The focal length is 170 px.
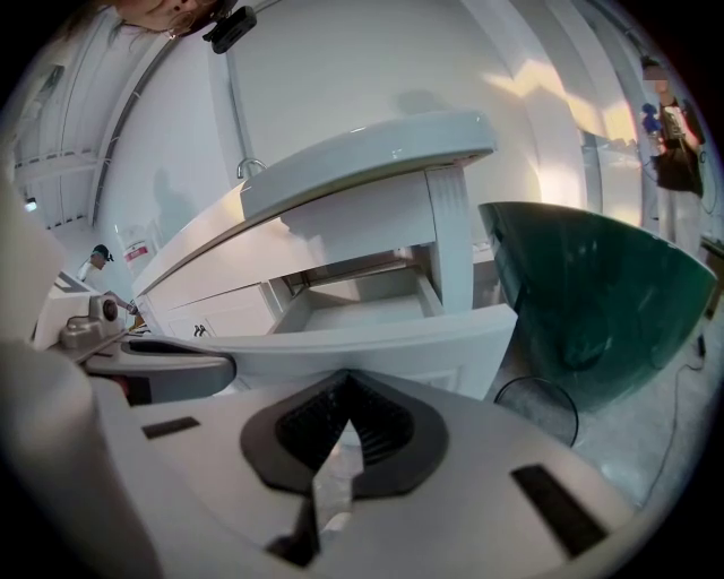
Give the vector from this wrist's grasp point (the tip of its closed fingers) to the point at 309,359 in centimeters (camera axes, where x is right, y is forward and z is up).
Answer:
(-2.5, 0.0, 0.7)

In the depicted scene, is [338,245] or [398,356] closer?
[398,356]

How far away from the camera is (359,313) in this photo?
0.323 meters

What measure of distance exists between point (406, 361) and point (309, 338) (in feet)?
0.211

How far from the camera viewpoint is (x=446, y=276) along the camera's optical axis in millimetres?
221

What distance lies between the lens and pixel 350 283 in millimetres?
334

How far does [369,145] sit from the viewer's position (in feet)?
0.447

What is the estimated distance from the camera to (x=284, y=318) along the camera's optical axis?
279mm

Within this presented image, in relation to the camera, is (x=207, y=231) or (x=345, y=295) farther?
(x=345, y=295)

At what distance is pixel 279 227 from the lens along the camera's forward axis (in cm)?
22.5

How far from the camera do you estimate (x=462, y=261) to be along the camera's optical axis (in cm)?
20.9

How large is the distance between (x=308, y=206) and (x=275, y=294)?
0.576 ft

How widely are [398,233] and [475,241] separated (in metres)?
0.749

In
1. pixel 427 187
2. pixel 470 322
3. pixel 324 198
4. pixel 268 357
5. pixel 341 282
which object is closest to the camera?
pixel 470 322

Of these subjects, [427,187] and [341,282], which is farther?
[341,282]

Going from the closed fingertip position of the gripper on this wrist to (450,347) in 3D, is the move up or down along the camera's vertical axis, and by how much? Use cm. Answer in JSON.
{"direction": "up", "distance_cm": 1.8}

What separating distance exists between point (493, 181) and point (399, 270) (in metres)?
0.773

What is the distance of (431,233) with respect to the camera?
20.1 cm

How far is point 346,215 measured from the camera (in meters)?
0.207

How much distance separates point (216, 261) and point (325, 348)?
30.5 centimetres

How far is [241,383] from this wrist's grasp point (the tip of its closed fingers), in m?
0.113

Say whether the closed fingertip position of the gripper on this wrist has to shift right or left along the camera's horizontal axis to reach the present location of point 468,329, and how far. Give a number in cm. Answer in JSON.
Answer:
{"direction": "right", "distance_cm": 7.2}

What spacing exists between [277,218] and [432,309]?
0.241m

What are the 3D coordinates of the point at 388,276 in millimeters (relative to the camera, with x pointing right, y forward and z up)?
(59, 318, 24)

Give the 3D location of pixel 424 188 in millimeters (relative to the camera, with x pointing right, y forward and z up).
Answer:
(81, 179, 121)

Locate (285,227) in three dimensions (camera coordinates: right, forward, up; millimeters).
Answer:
(-101, 224, 87)

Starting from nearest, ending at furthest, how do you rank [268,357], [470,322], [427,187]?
[470,322]
[268,357]
[427,187]
